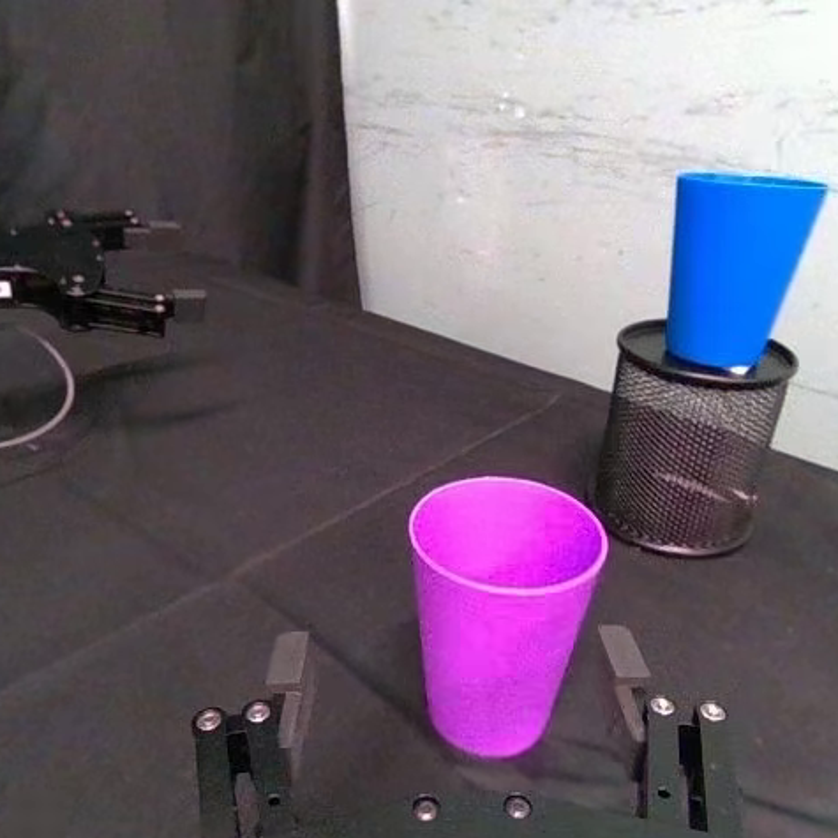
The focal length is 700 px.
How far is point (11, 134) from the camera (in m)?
0.730
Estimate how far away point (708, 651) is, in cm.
28.7
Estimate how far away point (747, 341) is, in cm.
31.5
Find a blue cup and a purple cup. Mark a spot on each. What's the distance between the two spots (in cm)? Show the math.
Blue cup: pixel (743, 228), depth ≈ 29.0 cm
Purple cup: pixel (507, 551), depth ≈ 26.0 cm
Difference in the image plane ≈ 16.6 cm
Depth difference = 29.0 - 26.0 = 3.0 cm
Total distance = sqrt(difference in the image plane^2 + depth difference^2) = sqrt(16.6^2 + 3.0^2) = 16.9 cm
